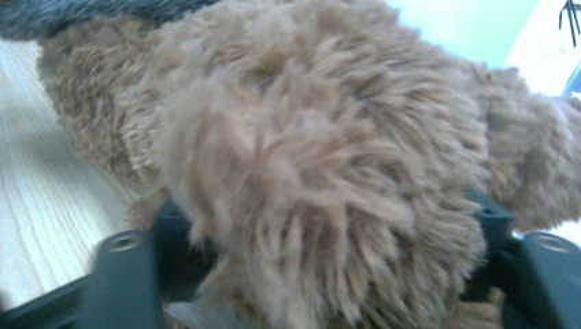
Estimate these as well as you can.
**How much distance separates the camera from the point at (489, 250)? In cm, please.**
7.3 centimetres

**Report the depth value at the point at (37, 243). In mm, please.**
155 millimetres

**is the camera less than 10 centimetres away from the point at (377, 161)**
yep

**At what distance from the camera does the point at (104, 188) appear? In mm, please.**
189 millimetres

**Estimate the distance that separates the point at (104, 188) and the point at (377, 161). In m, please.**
0.185 metres

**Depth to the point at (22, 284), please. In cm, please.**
13.8 centimetres

